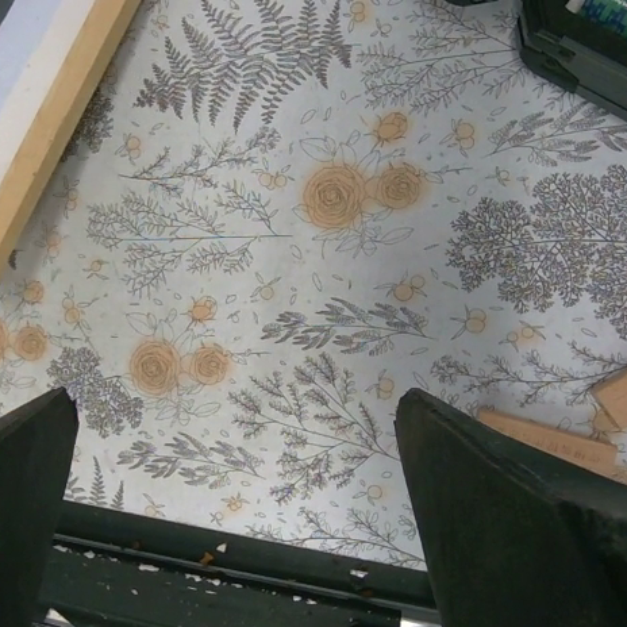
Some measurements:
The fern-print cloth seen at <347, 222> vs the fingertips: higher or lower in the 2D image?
higher
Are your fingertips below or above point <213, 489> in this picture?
above
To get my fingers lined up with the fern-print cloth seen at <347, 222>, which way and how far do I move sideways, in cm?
right 7.3
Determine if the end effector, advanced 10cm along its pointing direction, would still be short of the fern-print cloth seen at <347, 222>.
yes
